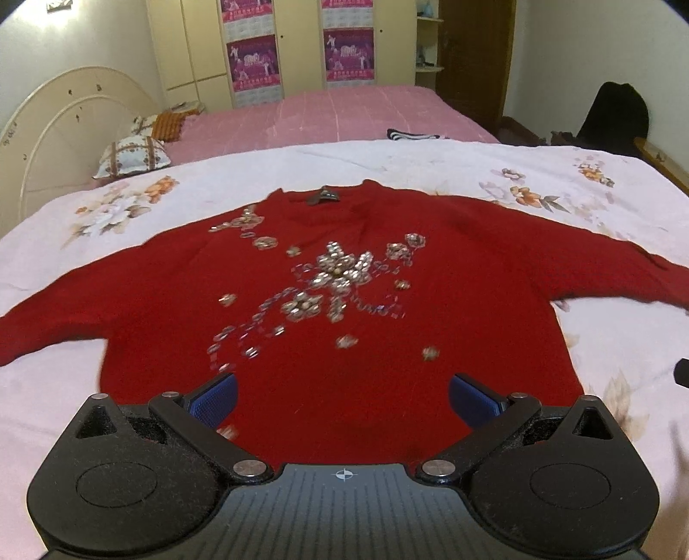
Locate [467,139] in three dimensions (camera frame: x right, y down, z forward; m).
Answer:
(0.472, -0.638, 1.105)

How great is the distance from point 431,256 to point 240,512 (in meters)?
0.302

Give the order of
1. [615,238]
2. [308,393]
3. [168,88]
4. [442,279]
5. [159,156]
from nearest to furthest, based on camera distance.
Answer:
[308,393]
[442,279]
[615,238]
[159,156]
[168,88]

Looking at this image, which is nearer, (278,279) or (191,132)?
(278,279)

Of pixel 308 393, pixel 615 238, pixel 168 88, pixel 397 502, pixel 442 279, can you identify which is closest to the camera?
pixel 397 502

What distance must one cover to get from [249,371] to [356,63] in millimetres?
2619

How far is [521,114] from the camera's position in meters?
2.623

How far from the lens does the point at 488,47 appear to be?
220.1 centimetres

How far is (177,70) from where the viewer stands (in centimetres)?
180.1

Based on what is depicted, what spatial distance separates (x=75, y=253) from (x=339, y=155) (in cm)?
47.0

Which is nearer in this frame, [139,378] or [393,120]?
[139,378]

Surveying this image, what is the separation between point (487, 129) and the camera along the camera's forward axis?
268.2 cm

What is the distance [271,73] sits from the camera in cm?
199.8

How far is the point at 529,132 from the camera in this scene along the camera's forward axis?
2.585 meters

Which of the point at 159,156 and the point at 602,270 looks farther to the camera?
the point at 159,156

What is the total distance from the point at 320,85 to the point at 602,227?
245.1 centimetres

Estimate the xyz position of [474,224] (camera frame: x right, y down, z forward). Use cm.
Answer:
(14.8, -8.9, 35.0)

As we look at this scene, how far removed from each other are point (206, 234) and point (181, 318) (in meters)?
0.134

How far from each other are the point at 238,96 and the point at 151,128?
0.951m

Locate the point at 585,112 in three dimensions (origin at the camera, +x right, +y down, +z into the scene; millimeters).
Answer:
(1931, -1534, 1757)

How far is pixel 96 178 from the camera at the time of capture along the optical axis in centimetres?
102.1

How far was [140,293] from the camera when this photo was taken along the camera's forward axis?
30.0 cm

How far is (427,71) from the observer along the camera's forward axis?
89.32 inches
